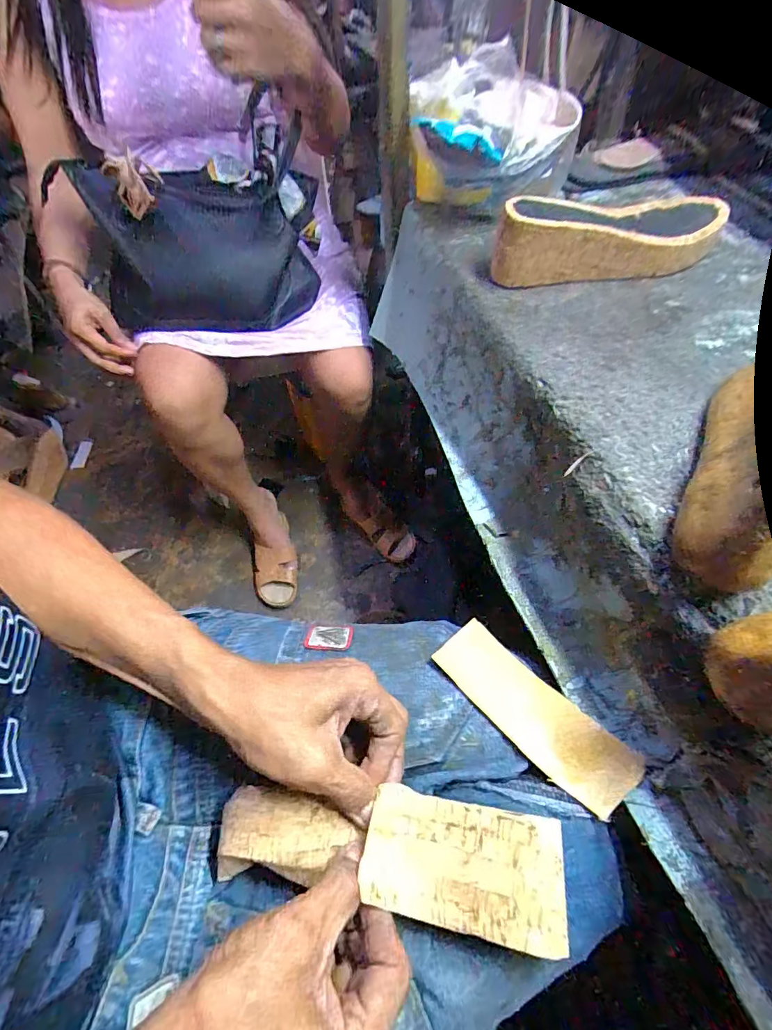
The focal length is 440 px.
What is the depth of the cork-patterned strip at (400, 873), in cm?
26.6
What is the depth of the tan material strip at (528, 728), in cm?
33.6
